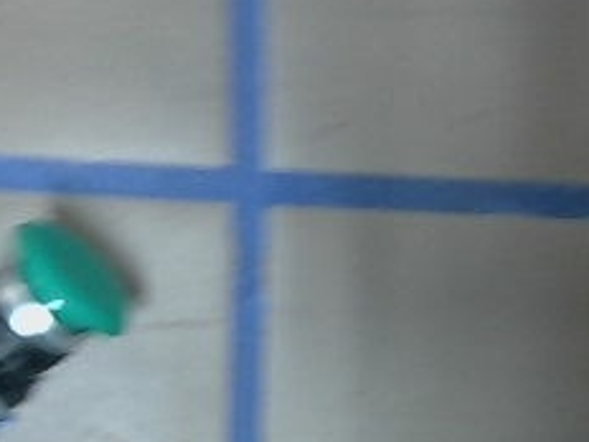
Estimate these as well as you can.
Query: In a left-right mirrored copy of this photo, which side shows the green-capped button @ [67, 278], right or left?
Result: right
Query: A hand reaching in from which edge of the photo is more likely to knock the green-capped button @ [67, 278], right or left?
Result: left
